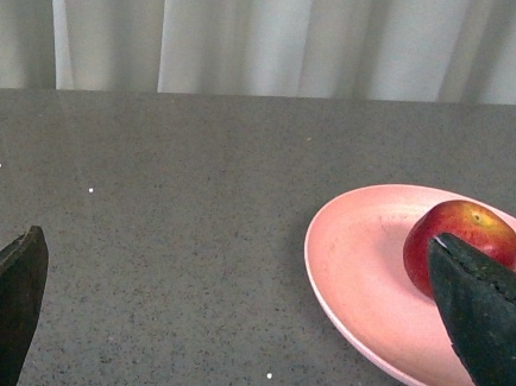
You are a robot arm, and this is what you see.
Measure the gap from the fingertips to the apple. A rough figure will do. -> Roughly 33 cm.
